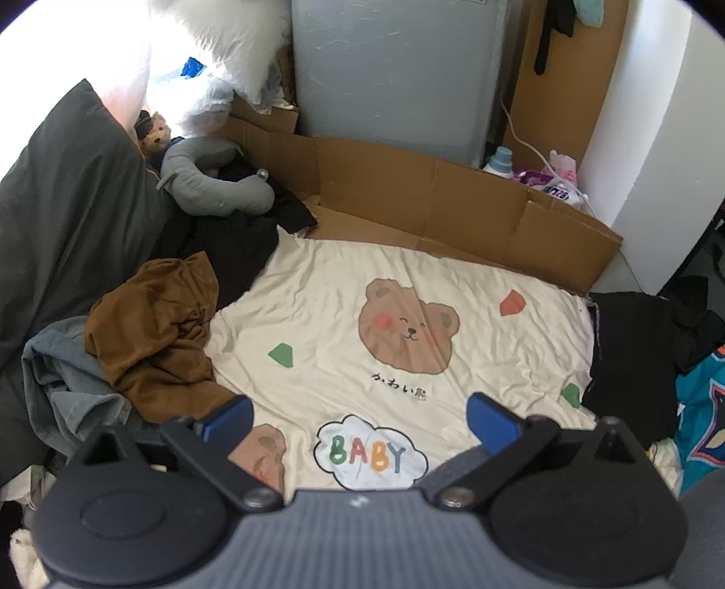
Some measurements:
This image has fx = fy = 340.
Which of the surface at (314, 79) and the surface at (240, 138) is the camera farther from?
The surface at (240, 138), I'd say.
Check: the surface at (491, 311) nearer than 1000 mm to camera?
Yep
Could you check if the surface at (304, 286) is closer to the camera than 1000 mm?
Yep
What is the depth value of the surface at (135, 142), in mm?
615 mm or so.
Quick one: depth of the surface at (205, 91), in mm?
625 mm or so.
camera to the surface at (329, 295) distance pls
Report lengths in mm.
I'd estimate 712 mm.
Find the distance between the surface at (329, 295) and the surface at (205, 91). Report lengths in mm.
It comes to 607 mm.
